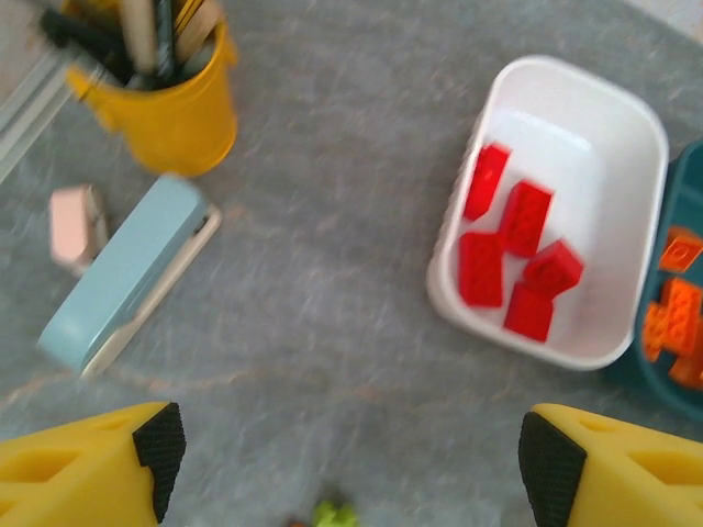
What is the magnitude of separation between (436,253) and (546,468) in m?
0.270

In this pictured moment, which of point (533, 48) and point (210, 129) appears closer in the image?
point (210, 129)

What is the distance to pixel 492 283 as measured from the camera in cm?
36.0

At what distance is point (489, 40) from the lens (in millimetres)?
442

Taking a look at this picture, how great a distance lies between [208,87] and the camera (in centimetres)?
27.6

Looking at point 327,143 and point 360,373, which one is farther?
point 327,143

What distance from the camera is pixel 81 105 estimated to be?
360mm

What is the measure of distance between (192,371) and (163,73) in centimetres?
21.5

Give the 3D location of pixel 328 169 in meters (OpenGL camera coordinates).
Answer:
(-0.015, 0.084, -0.383)

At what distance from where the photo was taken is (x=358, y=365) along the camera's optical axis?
1.150ft

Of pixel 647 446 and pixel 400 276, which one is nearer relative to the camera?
pixel 647 446

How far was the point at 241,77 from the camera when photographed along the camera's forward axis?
1.273 ft

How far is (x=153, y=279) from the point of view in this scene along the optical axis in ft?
0.987

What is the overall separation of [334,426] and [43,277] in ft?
0.824

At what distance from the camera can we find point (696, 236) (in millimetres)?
396

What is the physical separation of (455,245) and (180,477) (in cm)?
28.6

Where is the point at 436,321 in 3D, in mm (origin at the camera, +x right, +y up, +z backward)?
(77, -48, -369)
